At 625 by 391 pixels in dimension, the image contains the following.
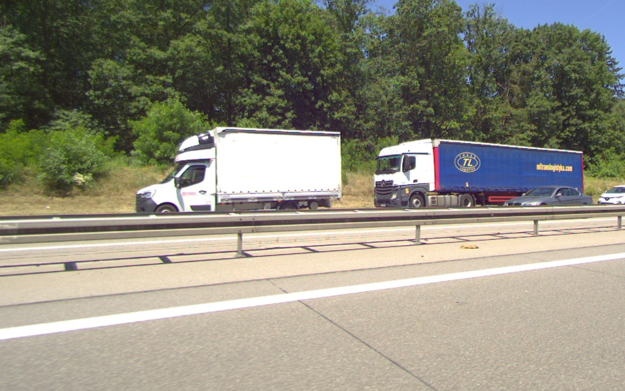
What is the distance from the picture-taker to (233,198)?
1635 centimetres

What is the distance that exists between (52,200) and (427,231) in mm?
20964

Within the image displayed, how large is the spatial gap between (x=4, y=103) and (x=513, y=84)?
188 ft

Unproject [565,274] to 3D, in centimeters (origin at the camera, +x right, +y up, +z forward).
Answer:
(377, -113, 638)

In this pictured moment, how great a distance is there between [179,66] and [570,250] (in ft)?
118

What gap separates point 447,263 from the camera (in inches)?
282

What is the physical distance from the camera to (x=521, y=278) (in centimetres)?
620

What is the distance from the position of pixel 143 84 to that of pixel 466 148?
2774cm

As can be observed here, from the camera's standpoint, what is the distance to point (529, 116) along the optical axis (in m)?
61.4

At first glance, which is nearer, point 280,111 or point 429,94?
point 280,111

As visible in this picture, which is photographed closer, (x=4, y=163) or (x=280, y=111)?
(x=4, y=163)

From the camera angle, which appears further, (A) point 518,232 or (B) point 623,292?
(A) point 518,232

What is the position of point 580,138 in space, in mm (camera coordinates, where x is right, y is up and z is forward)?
(39252, 7888, 61747)

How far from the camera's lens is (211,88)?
4567 cm

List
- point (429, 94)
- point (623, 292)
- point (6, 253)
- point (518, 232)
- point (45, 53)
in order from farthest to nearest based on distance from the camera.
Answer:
point (429, 94)
point (45, 53)
point (518, 232)
point (6, 253)
point (623, 292)

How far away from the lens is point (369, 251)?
809cm

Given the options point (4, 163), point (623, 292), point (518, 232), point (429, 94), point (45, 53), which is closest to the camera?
point (623, 292)

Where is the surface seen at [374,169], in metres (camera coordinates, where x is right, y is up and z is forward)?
(2.67, 1.07, 18.77)

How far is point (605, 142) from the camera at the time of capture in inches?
2493

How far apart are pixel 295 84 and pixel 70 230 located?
35229 millimetres

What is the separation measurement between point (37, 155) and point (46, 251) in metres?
21.0

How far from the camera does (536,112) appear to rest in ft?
189

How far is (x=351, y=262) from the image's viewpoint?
7.31 m
